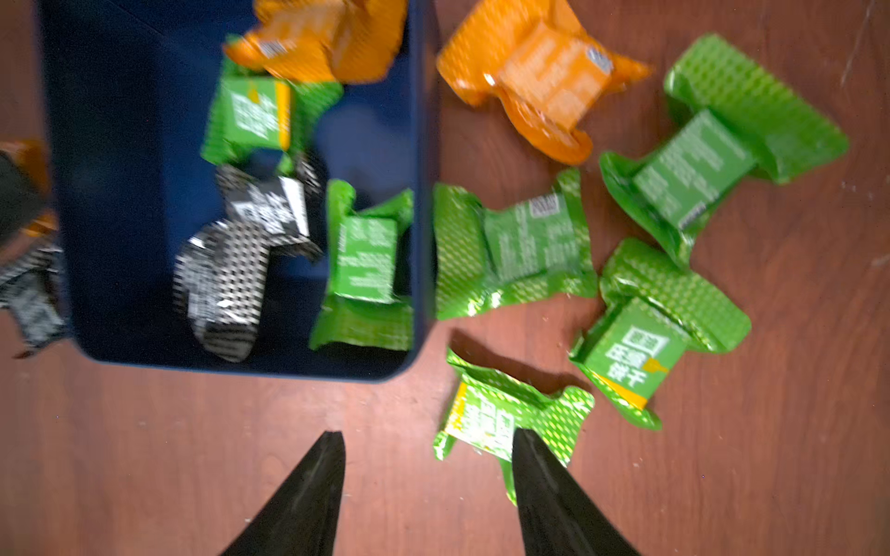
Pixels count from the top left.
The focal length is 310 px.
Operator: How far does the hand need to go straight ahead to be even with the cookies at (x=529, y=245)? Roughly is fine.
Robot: Approximately 8cm.
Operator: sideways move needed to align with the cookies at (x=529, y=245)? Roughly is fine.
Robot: Right: 5cm.
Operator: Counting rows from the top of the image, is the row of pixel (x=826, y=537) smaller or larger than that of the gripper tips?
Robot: Larger.
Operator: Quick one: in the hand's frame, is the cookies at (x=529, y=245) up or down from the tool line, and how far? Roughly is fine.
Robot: Up: 3cm.
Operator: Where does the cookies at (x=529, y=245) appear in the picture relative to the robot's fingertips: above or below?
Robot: Above.
